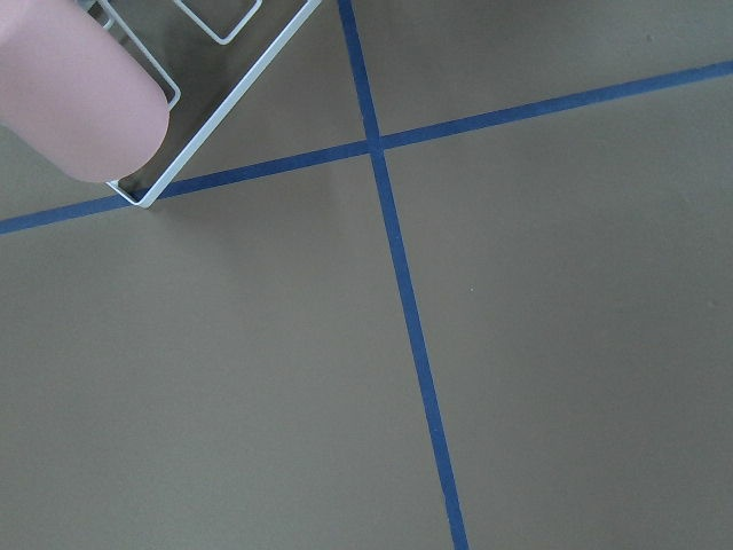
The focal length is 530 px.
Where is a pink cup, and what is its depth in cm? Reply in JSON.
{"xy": [80, 100], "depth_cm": 26.6}
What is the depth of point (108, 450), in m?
0.379
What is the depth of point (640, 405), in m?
0.371
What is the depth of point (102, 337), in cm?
38.0
